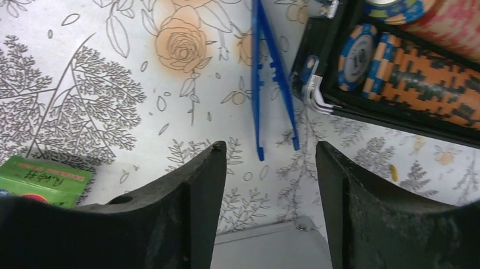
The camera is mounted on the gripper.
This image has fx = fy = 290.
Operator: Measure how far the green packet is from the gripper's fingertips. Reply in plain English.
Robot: The green packet lies roughly 109 millimetres from the fingertips.
